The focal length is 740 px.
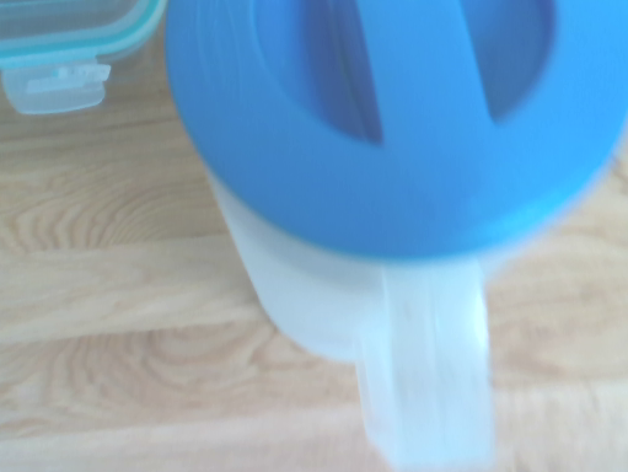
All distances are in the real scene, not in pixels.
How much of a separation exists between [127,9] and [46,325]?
179 mm

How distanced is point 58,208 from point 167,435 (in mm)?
146

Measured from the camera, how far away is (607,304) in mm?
424

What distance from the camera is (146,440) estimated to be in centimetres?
39.6

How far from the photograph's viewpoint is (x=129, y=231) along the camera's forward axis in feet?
1.409

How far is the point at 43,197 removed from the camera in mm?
435

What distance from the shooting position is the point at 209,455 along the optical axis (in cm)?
39.5

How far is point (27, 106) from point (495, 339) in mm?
285

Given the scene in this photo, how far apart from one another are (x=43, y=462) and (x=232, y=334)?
11.8 cm

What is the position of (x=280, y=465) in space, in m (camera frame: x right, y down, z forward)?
(-0.017, 0.121, 0.394)

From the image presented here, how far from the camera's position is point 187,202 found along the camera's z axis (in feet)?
1.426

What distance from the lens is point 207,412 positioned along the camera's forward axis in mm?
401

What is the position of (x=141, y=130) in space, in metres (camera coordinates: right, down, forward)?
(-0.103, -0.063, 0.447)

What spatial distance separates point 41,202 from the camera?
434 mm

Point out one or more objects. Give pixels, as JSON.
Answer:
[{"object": "blue lid", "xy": [400, 178]}, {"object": "side handle", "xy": [430, 368]}]
